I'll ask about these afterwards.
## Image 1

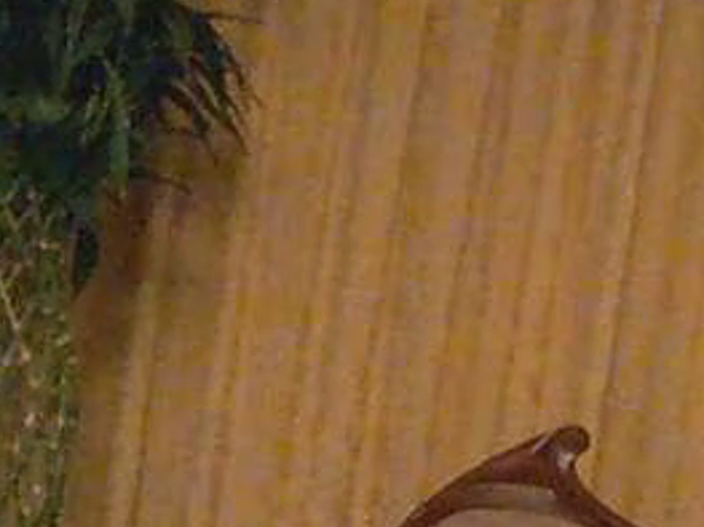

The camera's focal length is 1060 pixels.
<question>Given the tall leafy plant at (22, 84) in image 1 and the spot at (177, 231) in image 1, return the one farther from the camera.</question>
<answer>spot at (177, 231) in image 1</answer>
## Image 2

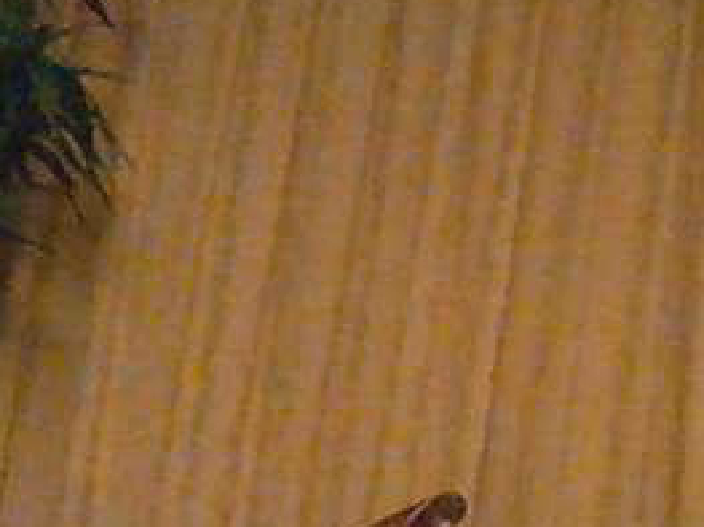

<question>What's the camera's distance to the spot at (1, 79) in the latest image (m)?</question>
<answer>1.84</answer>
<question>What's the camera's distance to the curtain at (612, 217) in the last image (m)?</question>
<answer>2.37</answer>
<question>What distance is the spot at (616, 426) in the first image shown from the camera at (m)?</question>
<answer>2.32</answer>
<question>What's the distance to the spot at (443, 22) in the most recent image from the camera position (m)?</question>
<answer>2.47</answer>
